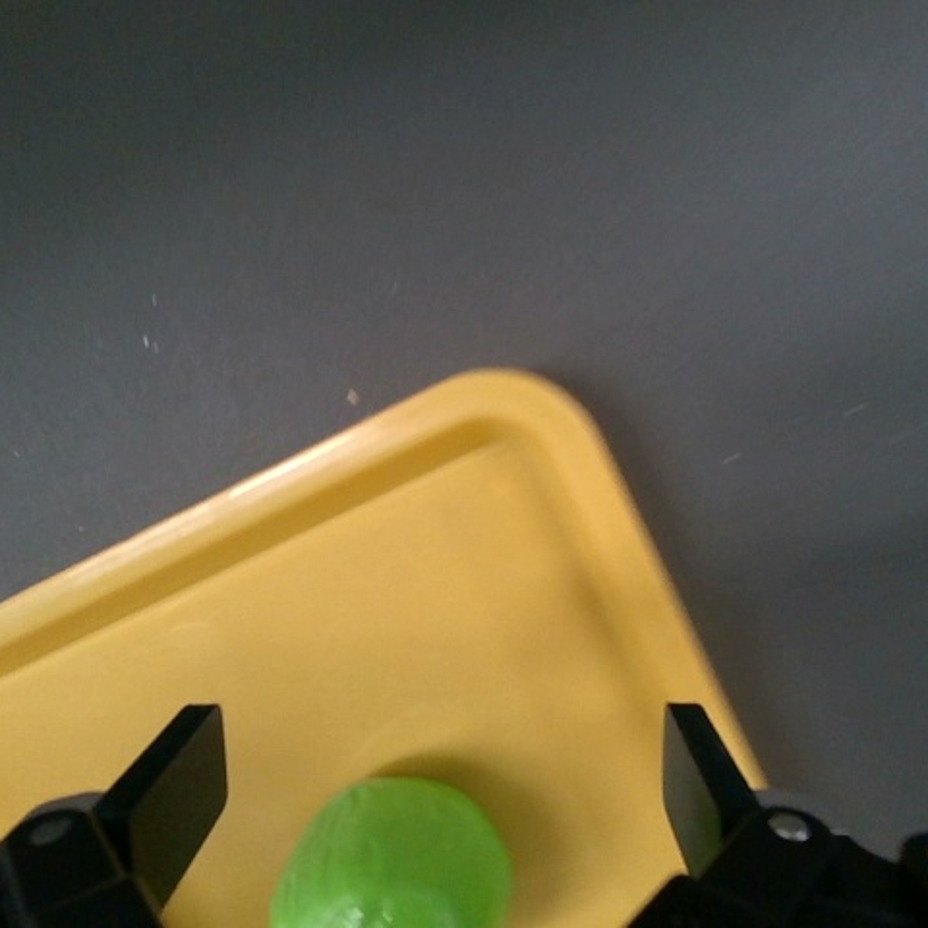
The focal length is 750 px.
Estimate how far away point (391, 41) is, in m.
0.258
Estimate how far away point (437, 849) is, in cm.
21.8
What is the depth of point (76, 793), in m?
0.294
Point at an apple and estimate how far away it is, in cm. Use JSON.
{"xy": [393, 876], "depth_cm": 20.5}
